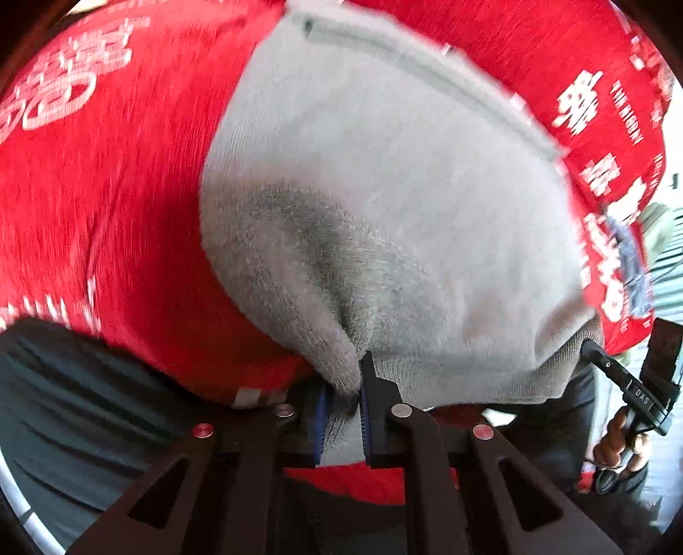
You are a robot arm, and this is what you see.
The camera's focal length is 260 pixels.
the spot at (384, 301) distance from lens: 123 mm.
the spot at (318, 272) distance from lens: 114 mm.
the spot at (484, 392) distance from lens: 161 mm.
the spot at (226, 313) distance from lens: 107 mm.
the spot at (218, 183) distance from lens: 110 mm.
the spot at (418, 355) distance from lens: 139 mm.
